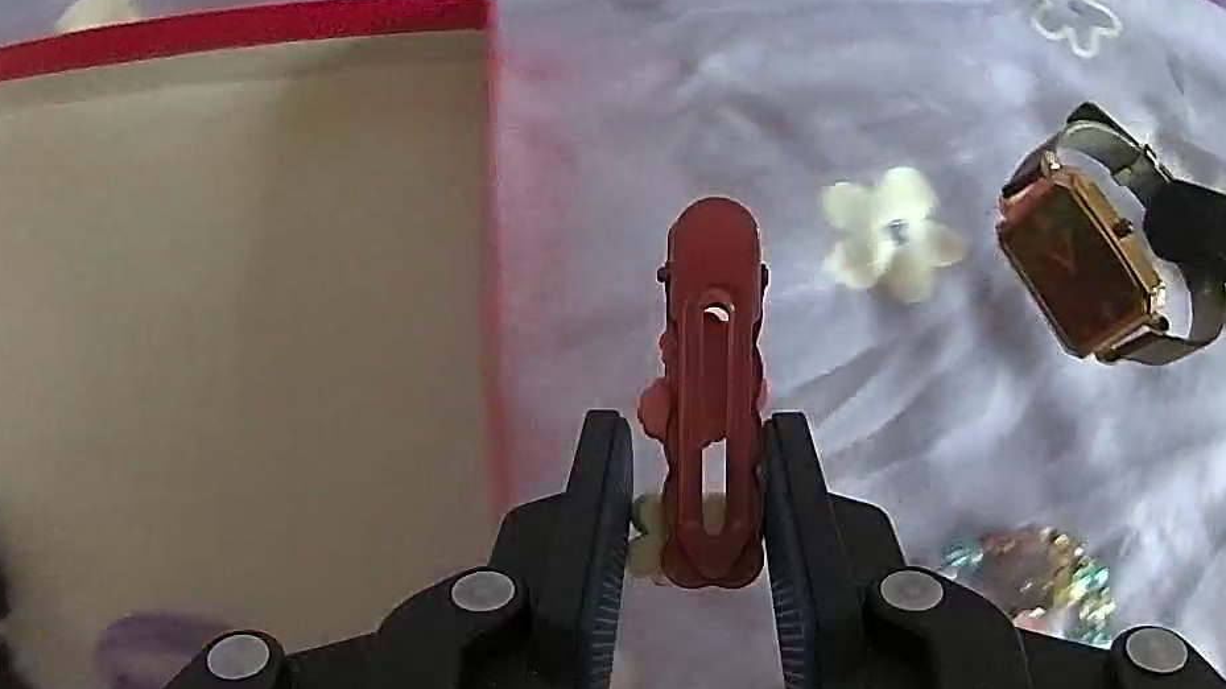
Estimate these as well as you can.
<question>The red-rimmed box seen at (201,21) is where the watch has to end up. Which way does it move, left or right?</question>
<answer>Left</answer>
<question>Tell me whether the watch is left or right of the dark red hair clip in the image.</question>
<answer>Right</answer>
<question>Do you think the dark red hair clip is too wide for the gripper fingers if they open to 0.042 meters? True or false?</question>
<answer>False</answer>
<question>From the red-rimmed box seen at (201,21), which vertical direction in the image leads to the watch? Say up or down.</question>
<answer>Down</answer>
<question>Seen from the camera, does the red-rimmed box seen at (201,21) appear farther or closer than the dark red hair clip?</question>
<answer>Farther</answer>
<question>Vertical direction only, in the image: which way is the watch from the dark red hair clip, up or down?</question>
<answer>Up</answer>
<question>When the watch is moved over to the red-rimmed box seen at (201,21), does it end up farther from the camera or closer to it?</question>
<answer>Farther</answer>
